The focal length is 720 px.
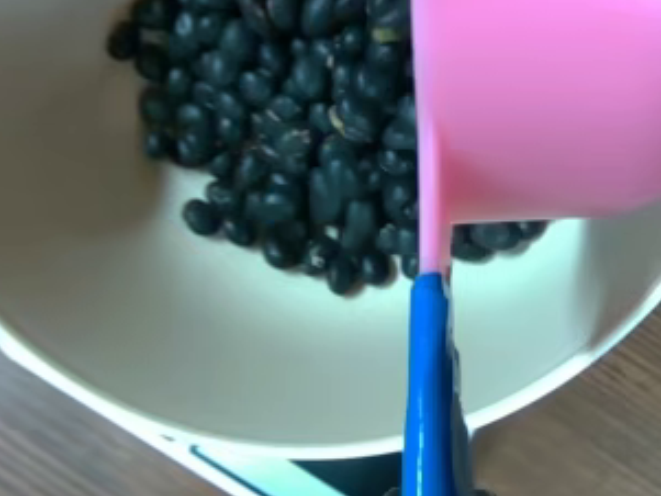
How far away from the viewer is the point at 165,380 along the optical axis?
14.9 centimetres

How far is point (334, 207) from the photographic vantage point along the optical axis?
17.5cm

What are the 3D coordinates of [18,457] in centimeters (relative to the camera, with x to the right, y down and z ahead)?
(-11.0, 7.6, 27.5)

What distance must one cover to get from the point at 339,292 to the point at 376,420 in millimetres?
53

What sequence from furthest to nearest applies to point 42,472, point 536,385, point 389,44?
point 42,472 > point 389,44 > point 536,385

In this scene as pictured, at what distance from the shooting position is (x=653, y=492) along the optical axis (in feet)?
0.700

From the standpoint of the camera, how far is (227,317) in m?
0.174

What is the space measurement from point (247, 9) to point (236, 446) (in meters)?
0.100

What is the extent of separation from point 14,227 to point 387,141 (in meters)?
0.081

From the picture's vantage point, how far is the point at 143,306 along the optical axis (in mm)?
168

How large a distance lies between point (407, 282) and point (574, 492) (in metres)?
0.100

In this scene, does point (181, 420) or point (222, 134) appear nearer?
point (181, 420)

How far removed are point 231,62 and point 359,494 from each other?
0.433ft

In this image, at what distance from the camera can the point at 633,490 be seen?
0.706 ft

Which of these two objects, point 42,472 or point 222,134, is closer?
point 222,134

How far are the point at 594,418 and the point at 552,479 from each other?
2.5 centimetres

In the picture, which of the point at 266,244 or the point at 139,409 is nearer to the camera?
the point at 139,409

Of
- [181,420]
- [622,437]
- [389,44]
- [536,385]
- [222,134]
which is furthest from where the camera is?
[622,437]

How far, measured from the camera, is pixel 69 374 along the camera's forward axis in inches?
5.65

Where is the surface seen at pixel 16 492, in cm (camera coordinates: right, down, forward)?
(-11.2, 8.9, 27.7)

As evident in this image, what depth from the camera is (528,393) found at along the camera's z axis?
0.390 ft

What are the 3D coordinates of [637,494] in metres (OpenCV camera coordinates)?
(0.099, 0.080, 0.215)

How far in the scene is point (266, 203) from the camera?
0.184 metres
